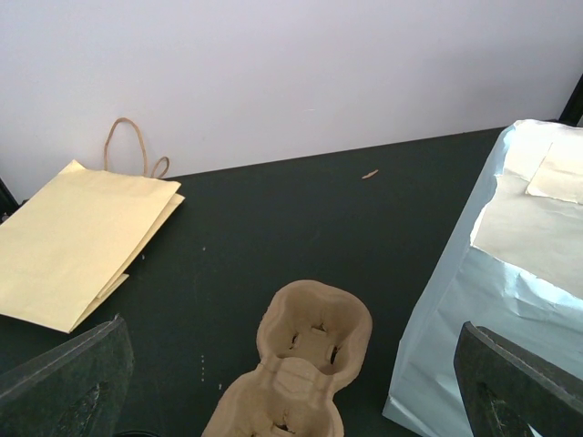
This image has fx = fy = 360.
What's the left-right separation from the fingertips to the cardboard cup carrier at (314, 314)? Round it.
0.02 metres to the right.
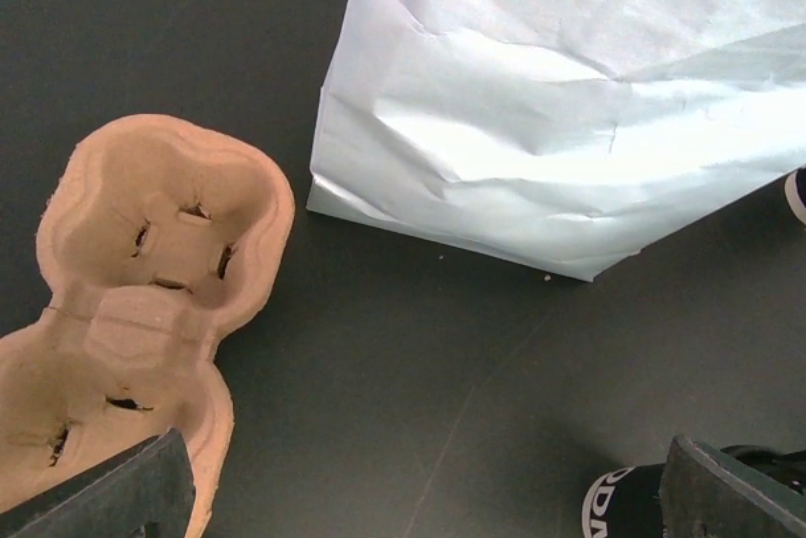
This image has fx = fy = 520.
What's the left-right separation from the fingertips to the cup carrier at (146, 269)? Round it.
0.15 metres to the left.
